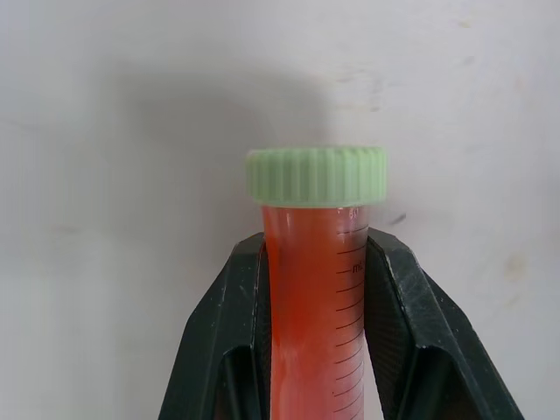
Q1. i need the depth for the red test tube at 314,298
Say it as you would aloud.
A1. eight centimetres

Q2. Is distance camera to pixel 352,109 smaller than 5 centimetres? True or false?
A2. false

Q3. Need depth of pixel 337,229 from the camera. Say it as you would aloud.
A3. eight centimetres

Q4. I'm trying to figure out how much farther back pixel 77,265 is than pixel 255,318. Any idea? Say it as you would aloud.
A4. five centimetres

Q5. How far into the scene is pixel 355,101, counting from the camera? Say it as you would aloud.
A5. eleven centimetres

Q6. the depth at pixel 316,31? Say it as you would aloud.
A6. eleven centimetres

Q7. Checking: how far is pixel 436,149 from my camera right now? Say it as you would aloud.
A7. eleven centimetres

